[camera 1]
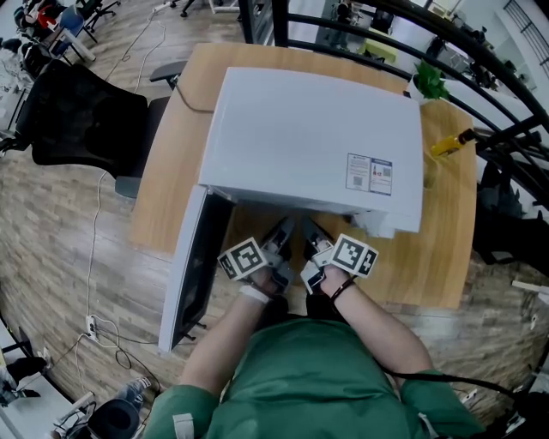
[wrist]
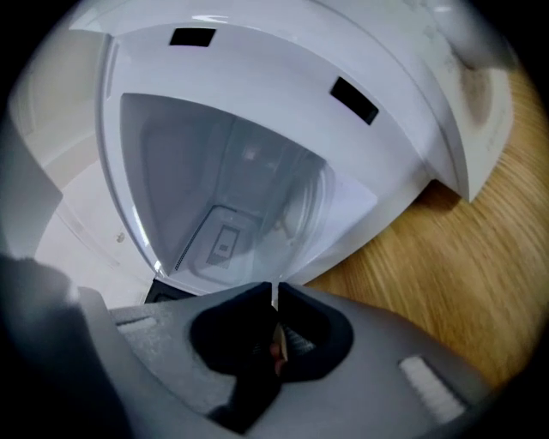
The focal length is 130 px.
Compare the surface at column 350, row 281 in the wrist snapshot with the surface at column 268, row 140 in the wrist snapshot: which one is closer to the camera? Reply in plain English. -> The surface at column 350, row 281 in the wrist snapshot, by the look of it.
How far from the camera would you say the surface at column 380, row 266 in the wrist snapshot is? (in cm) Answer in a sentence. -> It's roughly 9.0 centimeters from the lens.
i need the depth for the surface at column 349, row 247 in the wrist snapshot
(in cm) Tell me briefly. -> 9.9 centimeters from the camera.
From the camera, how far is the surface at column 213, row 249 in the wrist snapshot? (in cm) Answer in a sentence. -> It's roughly 29.9 centimeters from the lens.
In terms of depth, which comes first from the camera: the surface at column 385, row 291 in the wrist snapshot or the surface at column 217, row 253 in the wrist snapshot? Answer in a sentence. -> That would be the surface at column 385, row 291 in the wrist snapshot.
